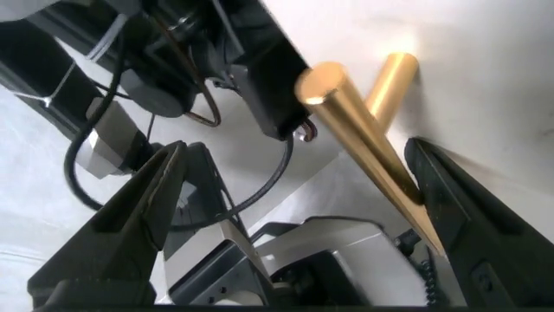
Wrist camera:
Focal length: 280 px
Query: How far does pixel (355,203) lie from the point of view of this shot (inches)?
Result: ~33 in
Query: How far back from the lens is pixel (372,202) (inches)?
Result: ~32 in
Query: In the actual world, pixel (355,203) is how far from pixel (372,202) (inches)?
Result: ~2 in
